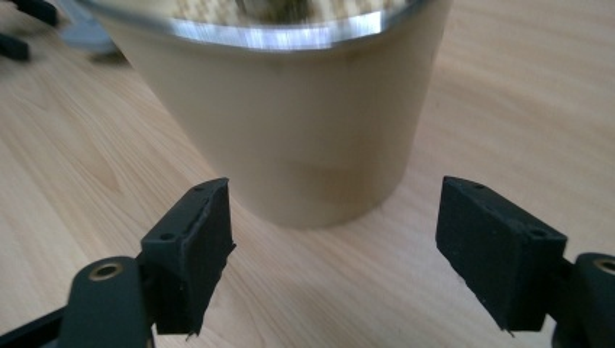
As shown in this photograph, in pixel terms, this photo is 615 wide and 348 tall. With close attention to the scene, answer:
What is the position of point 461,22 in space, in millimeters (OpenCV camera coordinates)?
(143, -139, 288)

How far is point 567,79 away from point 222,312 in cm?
28.9

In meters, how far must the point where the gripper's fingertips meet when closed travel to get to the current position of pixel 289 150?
0.027

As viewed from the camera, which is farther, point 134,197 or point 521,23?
point 521,23

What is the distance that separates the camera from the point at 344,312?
0.530 feet

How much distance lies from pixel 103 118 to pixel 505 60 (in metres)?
0.340

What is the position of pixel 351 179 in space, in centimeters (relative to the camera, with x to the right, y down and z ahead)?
(2.2, 0.3, 15.3)

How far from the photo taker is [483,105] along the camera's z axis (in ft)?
0.752

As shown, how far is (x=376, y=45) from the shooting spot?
0.090 metres

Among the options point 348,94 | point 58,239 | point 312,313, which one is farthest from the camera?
point 58,239

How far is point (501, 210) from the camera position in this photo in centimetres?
7.6

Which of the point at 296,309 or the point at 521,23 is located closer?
the point at 296,309

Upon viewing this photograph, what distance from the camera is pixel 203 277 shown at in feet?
0.251

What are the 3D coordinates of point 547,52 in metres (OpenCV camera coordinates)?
(0.194, -0.098, 0.252)

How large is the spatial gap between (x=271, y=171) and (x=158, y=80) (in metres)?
0.058

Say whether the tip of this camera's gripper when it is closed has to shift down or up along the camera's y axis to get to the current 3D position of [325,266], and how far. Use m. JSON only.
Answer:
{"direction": "down", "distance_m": 0.045}

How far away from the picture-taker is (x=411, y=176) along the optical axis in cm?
20.3

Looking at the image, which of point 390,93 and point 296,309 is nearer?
point 390,93

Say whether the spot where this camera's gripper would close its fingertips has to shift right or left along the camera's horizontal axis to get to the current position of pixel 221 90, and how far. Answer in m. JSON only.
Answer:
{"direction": "left", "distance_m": 0.037}

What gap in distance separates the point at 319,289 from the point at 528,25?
0.289 m

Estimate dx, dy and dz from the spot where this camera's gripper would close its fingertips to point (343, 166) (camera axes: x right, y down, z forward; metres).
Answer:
(0.007, -0.010, 0.030)

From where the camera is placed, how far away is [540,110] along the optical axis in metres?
0.220

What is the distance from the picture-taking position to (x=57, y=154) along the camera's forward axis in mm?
253

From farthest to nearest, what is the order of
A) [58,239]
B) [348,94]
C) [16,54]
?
[16,54]
[58,239]
[348,94]

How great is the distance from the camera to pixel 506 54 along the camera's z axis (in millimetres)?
257

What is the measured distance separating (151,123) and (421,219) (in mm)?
221

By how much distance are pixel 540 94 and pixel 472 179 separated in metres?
0.096
